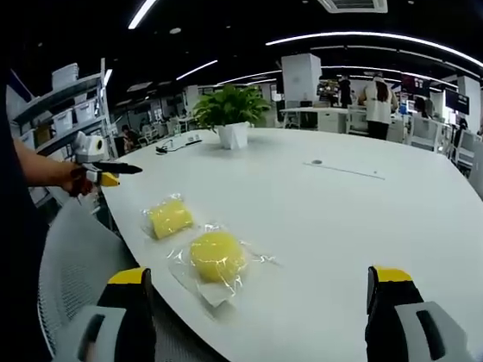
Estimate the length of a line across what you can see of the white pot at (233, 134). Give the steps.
True span ≈ 13.7 cm
Edge pixels: (220, 138), (247, 134)
Span in the image = √((247 − 220)² + (138 − 134)²) = 27 px
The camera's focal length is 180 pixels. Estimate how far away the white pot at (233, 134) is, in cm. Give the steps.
Distance = focal length × true span / span in the image = 180 × 13.7 / 27 = 91.3 cm
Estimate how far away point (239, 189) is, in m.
0.496
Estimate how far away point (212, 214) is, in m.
0.401
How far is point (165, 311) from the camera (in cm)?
18.8
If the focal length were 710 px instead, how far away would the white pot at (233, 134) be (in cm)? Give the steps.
Distance = focal length × true span / span in the image = 710 × 13.7 / 27 = 360.3 cm
